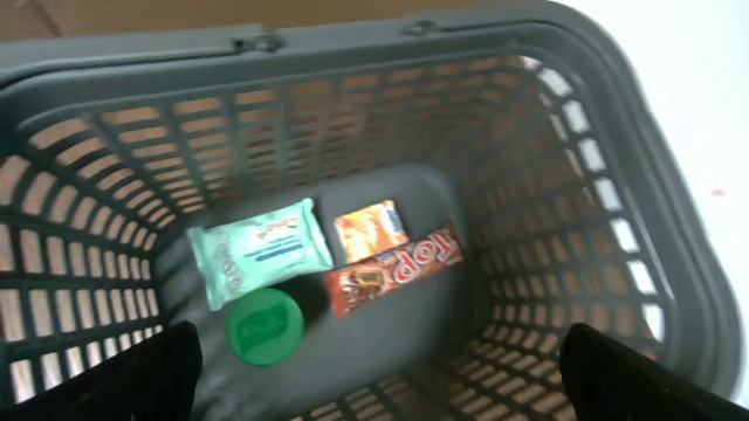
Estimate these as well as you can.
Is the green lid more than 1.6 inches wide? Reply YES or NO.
YES
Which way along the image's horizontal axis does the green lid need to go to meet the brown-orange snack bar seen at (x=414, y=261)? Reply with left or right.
right
